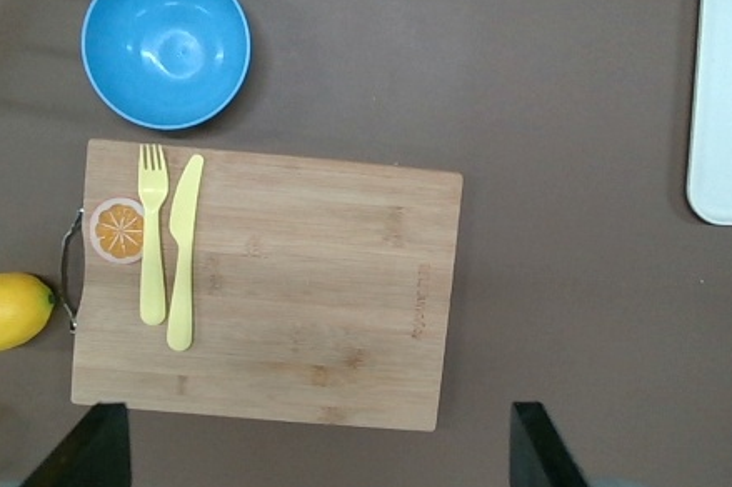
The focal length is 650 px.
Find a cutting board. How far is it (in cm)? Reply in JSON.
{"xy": [325, 256], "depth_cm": 57.5}
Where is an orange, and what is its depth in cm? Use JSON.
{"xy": [117, 215], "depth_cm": 56.2}
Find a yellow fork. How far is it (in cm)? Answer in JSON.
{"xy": [150, 155], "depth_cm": 55.9}
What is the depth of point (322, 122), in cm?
58.0
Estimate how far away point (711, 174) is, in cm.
59.4
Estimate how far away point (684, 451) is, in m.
0.613
